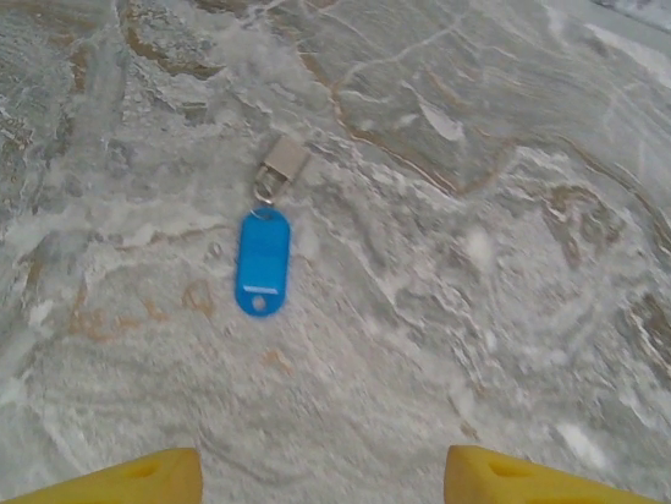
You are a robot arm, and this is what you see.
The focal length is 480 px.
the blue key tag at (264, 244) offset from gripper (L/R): 0.025 m left
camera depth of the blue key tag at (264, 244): 0.212 m
